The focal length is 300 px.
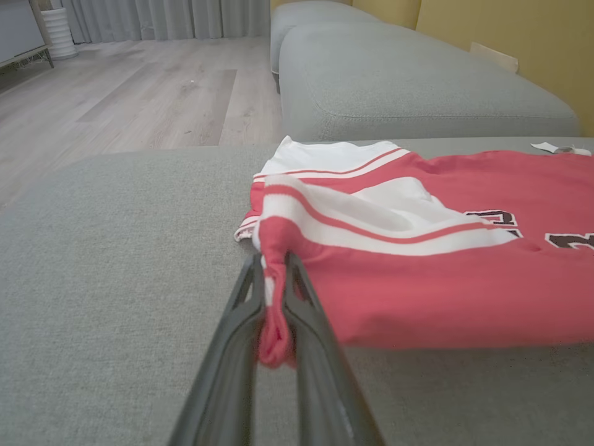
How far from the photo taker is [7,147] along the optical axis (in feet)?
3.855

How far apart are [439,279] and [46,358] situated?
8.54 inches

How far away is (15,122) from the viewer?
1372 mm

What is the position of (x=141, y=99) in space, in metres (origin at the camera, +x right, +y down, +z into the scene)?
(-0.873, -0.696, 1.645)

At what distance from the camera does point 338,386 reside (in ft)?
0.198

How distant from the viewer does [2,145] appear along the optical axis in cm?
118.3

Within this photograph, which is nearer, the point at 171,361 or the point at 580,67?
the point at 171,361

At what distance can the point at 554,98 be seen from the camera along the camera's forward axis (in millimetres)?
661

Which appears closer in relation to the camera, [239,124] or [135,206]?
[135,206]

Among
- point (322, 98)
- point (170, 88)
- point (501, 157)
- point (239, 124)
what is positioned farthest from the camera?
point (170, 88)

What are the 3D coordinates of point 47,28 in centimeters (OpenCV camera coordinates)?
(-203.4, -160.2, 227.7)

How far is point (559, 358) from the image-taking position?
16.7 centimetres

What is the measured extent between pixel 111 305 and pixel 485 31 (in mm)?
1237

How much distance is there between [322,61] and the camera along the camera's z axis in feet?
2.680

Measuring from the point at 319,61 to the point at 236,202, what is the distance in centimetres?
69.9

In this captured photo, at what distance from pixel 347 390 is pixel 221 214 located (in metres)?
0.215

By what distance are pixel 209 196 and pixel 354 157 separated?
145mm

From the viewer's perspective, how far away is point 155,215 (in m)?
0.255

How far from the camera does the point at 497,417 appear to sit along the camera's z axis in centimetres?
14.5

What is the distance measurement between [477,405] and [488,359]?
2.8 cm

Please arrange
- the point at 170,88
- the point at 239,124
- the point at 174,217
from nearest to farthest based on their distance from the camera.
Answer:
the point at 174,217
the point at 239,124
the point at 170,88

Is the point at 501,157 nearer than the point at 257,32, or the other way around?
the point at 501,157

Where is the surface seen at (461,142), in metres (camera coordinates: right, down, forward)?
(0.211, -0.103, 0.406)
